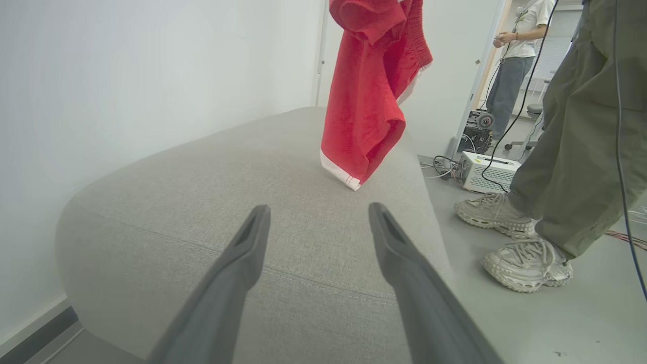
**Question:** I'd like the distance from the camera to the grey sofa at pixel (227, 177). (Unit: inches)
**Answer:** 14.2 in

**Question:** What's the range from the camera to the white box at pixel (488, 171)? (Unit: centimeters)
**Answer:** 119.1 cm

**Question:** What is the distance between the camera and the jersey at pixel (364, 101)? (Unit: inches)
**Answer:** 10.9 in

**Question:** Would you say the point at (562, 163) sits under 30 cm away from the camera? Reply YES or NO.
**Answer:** NO

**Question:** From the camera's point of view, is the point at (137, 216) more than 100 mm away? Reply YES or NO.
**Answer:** YES

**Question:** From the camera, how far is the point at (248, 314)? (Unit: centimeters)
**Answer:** 25.1 cm

